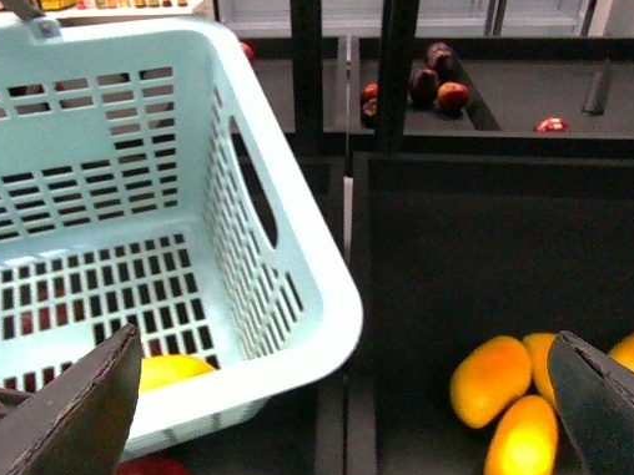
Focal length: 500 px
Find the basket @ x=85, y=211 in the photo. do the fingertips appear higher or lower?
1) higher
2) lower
2) lower
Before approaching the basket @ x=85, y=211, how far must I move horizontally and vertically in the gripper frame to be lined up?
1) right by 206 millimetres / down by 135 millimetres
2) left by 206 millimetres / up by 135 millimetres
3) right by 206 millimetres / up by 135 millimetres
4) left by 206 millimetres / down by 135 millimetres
4) left by 206 millimetres / down by 135 millimetres
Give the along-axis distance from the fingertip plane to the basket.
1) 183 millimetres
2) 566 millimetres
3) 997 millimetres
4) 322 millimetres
4) 322 millimetres
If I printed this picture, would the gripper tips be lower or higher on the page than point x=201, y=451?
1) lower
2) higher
2) higher
